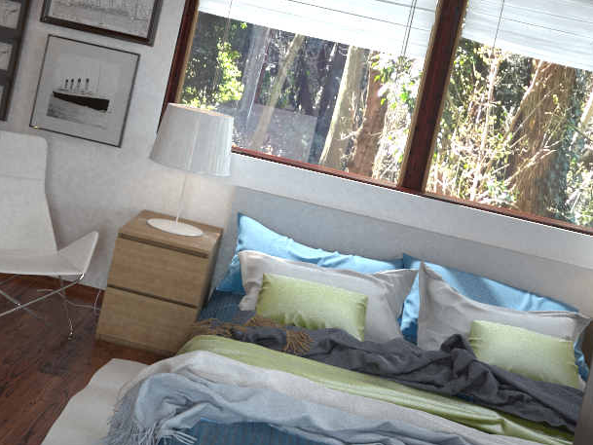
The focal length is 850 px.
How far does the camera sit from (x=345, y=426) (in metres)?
2.71

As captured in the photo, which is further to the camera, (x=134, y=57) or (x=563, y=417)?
(x=134, y=57)

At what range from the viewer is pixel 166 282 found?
3.88 m

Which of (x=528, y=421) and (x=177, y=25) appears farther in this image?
(x=177, y=25)

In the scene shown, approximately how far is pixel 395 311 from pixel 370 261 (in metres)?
0.34

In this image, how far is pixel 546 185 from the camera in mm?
4562

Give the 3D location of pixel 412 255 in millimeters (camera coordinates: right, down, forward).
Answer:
(580, 156, 4448)

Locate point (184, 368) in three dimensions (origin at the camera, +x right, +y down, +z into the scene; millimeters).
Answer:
(-362, 461, 2817)

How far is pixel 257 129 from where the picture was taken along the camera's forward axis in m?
4.53

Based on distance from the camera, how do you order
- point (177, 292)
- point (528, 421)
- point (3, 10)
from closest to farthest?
1. point (528, 421)
2. point (177, 292)
3. point (3, 10)

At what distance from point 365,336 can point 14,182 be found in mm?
1792

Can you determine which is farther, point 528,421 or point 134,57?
point 134,57

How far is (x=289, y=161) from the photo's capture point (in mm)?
4543

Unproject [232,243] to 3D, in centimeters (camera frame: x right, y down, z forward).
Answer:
(-33, 11, 445)

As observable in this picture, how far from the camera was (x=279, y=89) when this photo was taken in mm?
4499

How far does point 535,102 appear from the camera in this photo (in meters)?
4.49

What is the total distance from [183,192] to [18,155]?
2.69 feet

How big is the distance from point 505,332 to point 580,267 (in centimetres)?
89

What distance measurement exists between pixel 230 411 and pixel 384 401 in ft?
1.82

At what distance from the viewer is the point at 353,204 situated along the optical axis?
4.45 m

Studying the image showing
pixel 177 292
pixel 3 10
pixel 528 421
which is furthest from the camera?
pixel 3 10

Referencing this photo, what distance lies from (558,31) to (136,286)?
8.14 ft

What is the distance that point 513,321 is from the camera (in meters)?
3.91
